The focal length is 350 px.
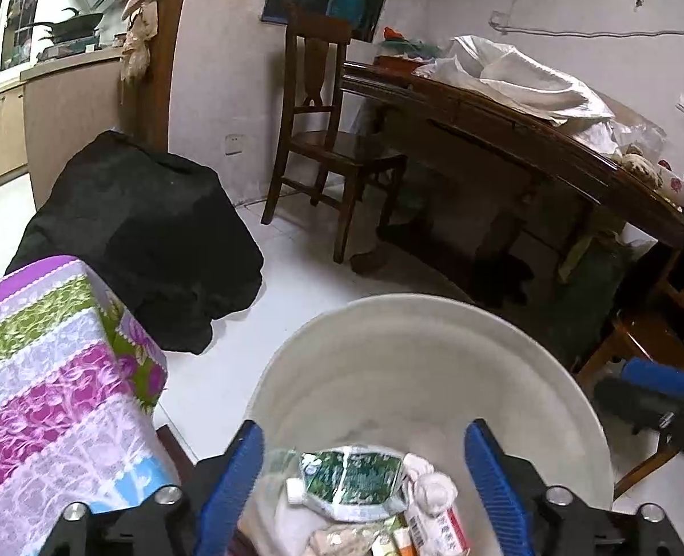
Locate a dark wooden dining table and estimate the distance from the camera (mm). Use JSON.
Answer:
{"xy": [508, 131], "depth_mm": 526}

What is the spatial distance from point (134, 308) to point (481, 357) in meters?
0.85

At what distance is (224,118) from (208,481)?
1.51 meters

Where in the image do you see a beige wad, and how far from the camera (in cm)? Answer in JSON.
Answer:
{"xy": [337, 549], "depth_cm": 25.4}

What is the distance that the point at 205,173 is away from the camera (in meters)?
1.17

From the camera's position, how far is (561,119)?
535mm

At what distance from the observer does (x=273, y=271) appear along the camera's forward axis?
1.27 metres

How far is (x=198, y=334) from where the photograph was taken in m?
0.92

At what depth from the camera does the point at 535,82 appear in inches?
21.04

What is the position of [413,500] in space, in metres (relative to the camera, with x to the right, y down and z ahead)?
(0.070, 0.219, 0.292)

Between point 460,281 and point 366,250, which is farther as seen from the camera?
point 366,250

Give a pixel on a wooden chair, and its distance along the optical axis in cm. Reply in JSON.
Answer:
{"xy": [331, 137], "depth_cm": 142.0}

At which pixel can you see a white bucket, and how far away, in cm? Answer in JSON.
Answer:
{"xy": [422, 343], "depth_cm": 28.8}

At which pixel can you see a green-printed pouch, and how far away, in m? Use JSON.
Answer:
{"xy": [354, 480], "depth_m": 0.310}

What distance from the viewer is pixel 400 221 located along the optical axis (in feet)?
5.06

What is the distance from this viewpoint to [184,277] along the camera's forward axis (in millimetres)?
967

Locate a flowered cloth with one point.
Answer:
(22,377)

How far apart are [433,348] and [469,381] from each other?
48mm

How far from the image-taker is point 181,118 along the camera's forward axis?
1166mm

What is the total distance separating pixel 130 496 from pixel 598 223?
68.36 inches

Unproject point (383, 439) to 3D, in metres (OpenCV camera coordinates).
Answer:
(0.045, 0.178, 0.358)

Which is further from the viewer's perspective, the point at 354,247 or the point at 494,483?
the point at 354,247

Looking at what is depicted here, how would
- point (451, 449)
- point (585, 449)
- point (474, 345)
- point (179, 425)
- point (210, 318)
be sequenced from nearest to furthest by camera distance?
point (585, 449)
point (474, 345)
point (451, 449)
point (179, 425)
point (210, 318)
